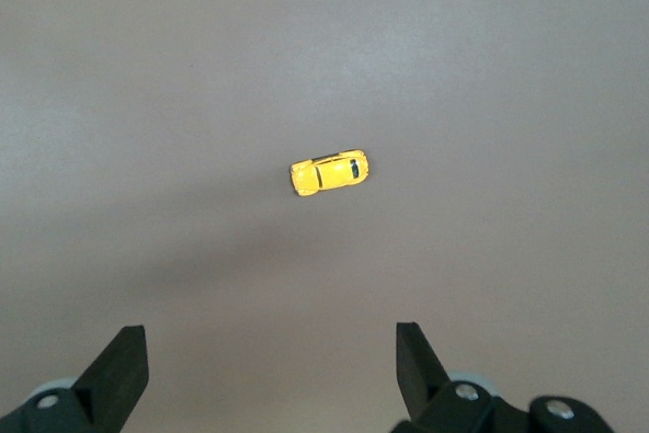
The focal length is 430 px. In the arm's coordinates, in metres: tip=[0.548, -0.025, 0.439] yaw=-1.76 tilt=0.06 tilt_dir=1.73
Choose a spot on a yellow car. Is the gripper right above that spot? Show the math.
Yellow car: pixel (340, 169)
Spot straight below the gripper: (307, 177)
Error right in the image ≈ 0.045 m
Error up in the image ≈ 0.012 m
Image right, in the arm's axes = (cos(yaw), sin(yaw)) = (cos(-1.76), sin(-1.76)) = (-0.188, -0.982)
Image up, in the arm's axes = (-sin(yaw), cos(yaw)) = (0.982, -0.188)
Move = error right * image right + error up * image up = 0.045 * (-0.188, -0.982) + 0.012 * (0.982, -0.188) = (0.003, -0.046) m
Target = tip + move = (0.548, -0.025) + (0.003, -0.046) = (0.551, -0.071) m
Distance to move = sqrt(0.003^2 + (-0.046)^2) = 0.046 m
Lined up (within 0.02 m)? 0.046 >= 0.02, so no
